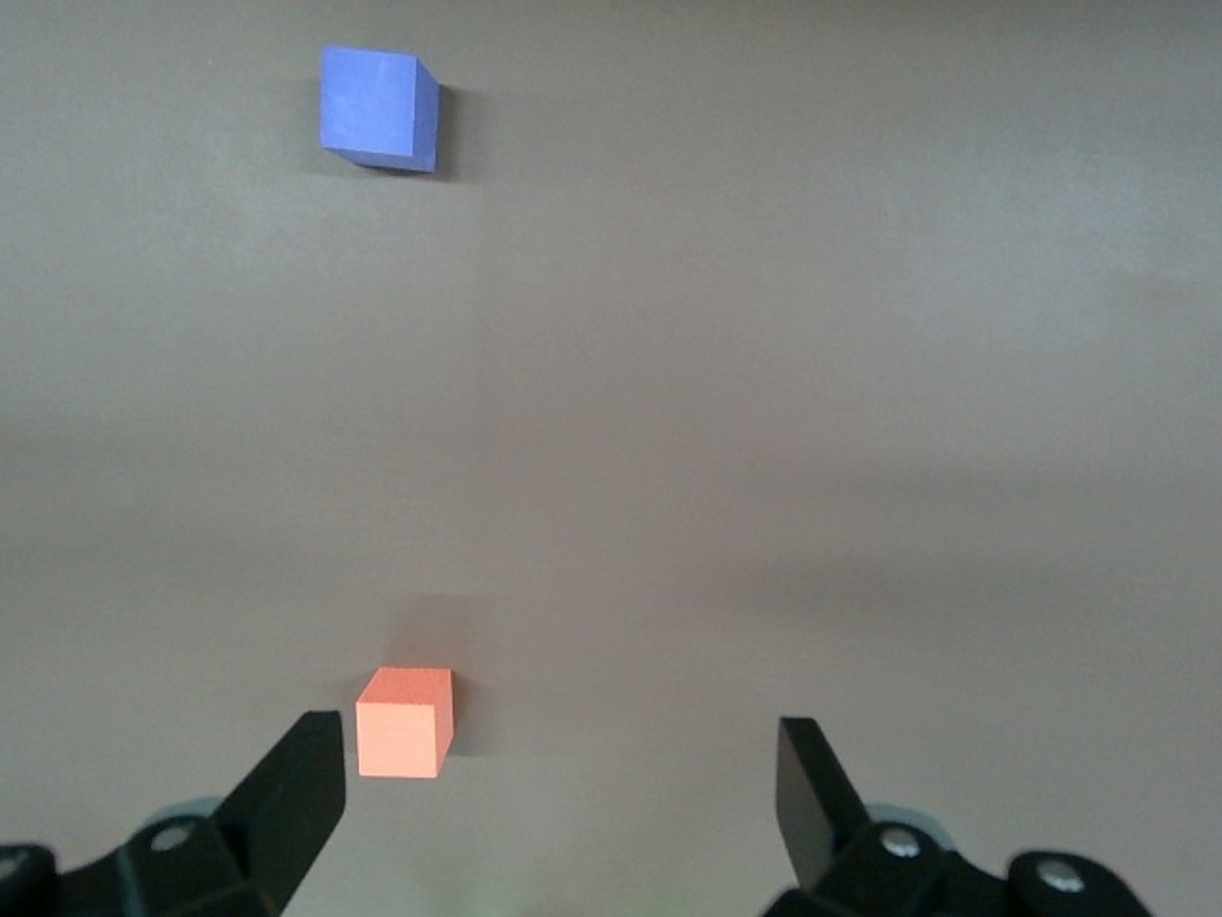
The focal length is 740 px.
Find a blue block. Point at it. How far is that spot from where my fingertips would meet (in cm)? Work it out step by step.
Where the fingertips would meet: at (567, 730), depth ≈ 16.4 cm
Blue block: at (379, 94), depth ≈ 46.2 cm
Ahead = object depth − fingertip depth = 46.2 − 16.4 = 29.8 cm
Right of the fingertips ≈ -13.8 cm
Down from the fingertips ≈ -29.1 cm
Distance = √(ahead² + right² + down²) = √(29.8² + (-13.8)² + (-29.1)²) = 43.9 cm
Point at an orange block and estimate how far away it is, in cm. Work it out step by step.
Position in the image: (405, 705)
Edges: (404, 669), (404, 776)
Size in pixels = 776 − 669 = 107 px
Physical size ≈ 8.1 cm
Distance = focal length × physical size ÷ size in pixels = 740 × 8.1 ÷ 107 = 56.0 cm
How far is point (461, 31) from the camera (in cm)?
50.9
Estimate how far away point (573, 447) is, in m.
0.574
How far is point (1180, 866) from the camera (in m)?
0.657
